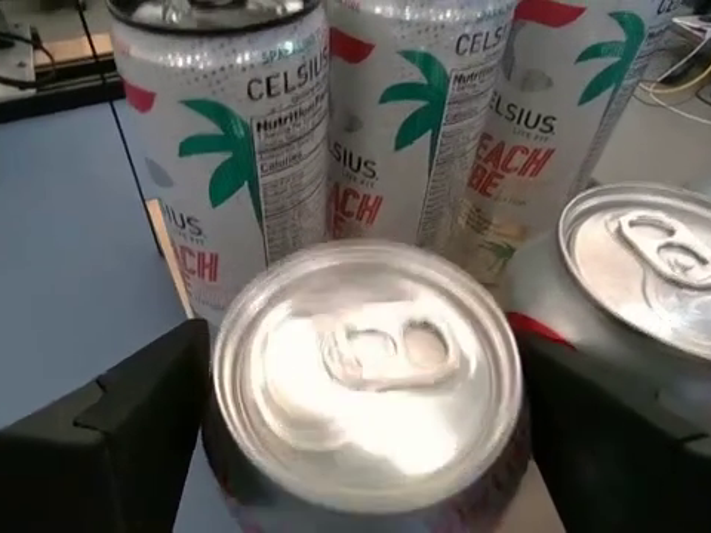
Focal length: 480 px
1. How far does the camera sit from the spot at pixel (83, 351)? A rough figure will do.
~27 centimeters
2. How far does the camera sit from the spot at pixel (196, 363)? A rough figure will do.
~9 centimeters
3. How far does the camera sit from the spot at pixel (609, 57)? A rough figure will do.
~17 centimeters
